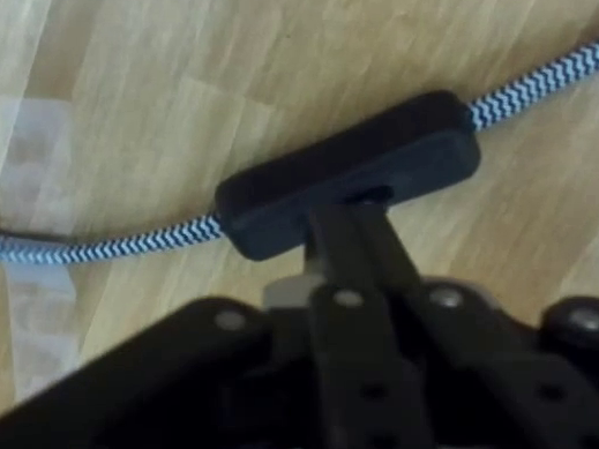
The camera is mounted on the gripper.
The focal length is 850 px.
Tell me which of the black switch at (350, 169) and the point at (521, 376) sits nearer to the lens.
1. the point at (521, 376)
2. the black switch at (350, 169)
1.
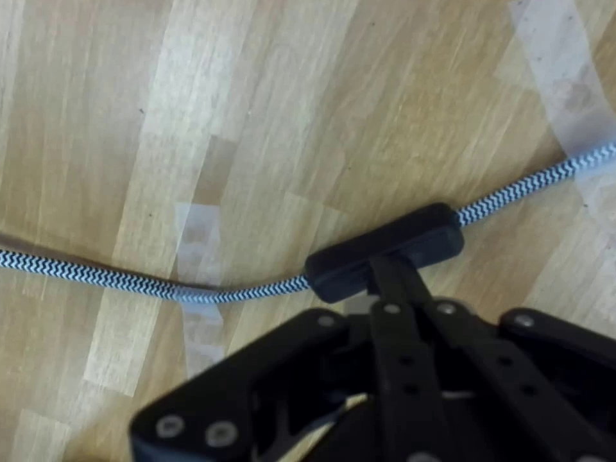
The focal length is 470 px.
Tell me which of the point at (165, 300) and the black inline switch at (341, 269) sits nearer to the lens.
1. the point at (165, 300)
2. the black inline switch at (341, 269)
2.
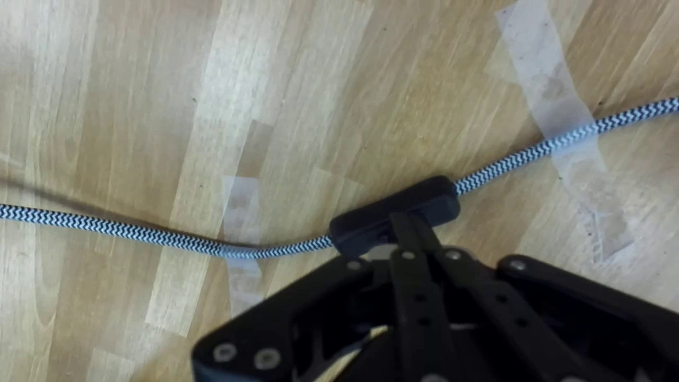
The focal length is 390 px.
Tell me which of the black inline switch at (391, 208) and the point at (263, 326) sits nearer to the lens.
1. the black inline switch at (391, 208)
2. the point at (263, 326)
2.
